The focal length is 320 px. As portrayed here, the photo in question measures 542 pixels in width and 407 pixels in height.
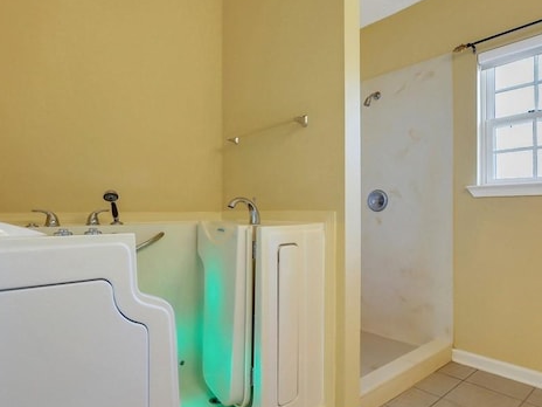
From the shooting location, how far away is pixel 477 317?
2005 millimetres

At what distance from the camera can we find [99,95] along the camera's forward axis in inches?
70.2

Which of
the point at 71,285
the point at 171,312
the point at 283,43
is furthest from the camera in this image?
the point at 283,43

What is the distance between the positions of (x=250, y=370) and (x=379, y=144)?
6.40 ft

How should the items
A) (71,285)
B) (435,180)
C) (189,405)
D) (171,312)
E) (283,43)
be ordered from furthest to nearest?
(435,180) → (283,43) → (189,405) → (171,312) → (71,285)

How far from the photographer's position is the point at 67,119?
169 centimetres

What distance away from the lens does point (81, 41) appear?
5.71 feet

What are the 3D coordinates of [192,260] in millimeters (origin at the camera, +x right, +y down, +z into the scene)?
(-437, 318, 1759)

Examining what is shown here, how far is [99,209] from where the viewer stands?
5.78 ft

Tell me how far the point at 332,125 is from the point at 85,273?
1116 millimetres

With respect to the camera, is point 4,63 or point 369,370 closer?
point 4,63

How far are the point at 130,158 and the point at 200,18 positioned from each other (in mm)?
1069

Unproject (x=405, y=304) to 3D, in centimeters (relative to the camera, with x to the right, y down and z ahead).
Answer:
(100, 75, 234)

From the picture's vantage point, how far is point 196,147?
7.00ft

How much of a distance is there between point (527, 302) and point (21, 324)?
2361 millimetres

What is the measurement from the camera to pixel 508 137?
2021 mm

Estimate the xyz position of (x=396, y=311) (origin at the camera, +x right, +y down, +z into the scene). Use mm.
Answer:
(951, 823, 2384)

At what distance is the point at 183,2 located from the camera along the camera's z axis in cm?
211

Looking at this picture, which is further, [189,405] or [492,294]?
[492,294]

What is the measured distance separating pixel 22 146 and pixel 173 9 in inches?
47.7

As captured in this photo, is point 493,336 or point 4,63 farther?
point 493,336

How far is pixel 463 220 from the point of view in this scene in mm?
2100

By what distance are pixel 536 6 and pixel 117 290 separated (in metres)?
2.57
